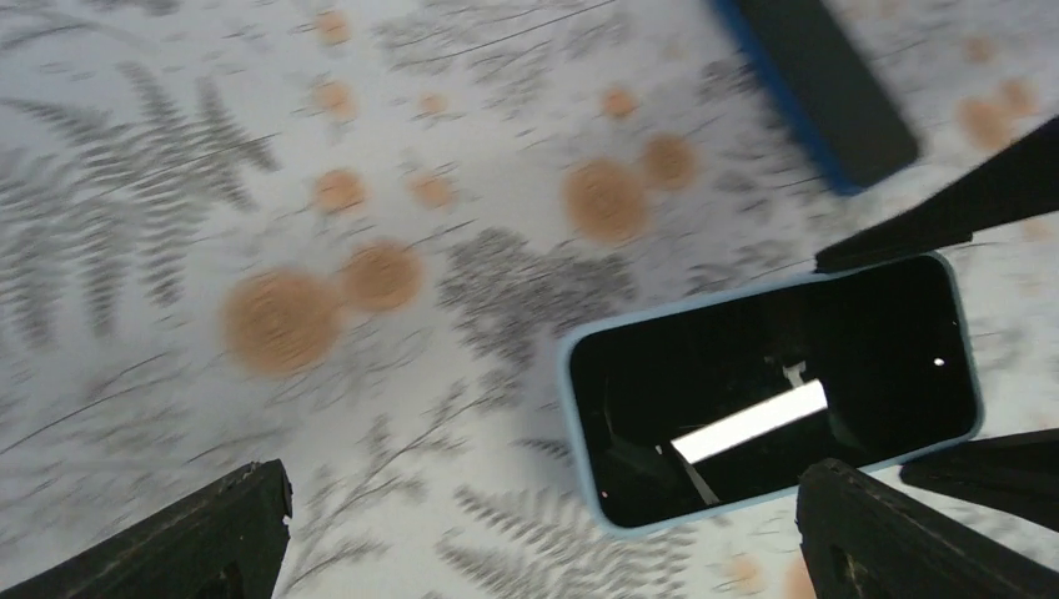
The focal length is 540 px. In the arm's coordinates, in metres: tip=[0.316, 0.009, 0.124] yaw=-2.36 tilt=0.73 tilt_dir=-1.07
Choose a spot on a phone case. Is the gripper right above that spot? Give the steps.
Phone case: pixel (696, 302)
Where the gripper would land: (471, 466)
Offset right in the picture ≈ 0.069 m
Offset up in the picture ≈ 0.053 m
Picture right, in the arm's axes = (cos(yaw), sin(yaw)) = (cos(-2.36), sin(-2.36)) = (-0.710, -0.704)
Picture up, in the arm's axes = (-sin(yaw), cos(yaw)) = (0.704, -0.710)
Move = offset right * picture right + offset up * picture up = 0.069 * (-0.710, -0.704) + 0.053 * (0.704, -0.710) = (-0.012, -0.086) m
New position = tip + move = (0.316, 0.009) + (-0.012, -0.086) = (0.304, -0.077) m
Distance to move = sqrt((-0.012)^2 + (-0.086)^2) = 0.087 m
Lined up (within 0.02 m)? 0.087 >= 0.02, so no
